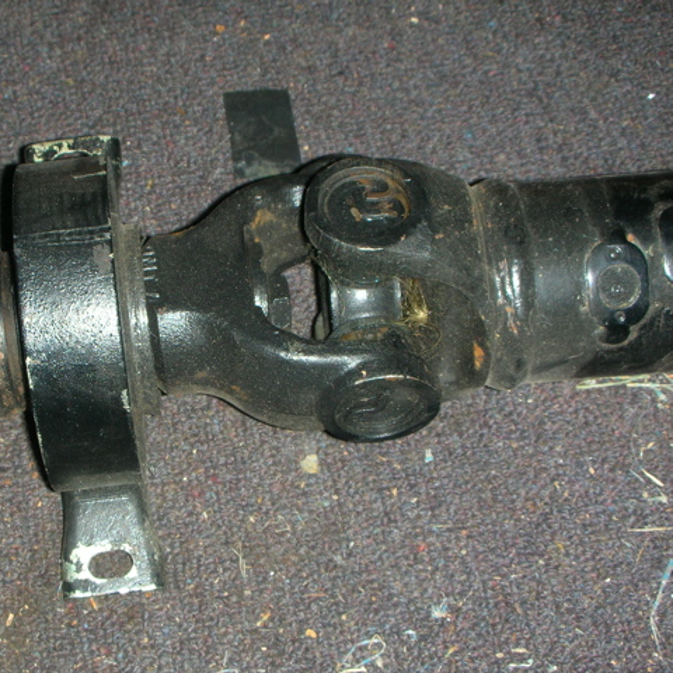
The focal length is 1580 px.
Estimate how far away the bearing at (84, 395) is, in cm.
50.0
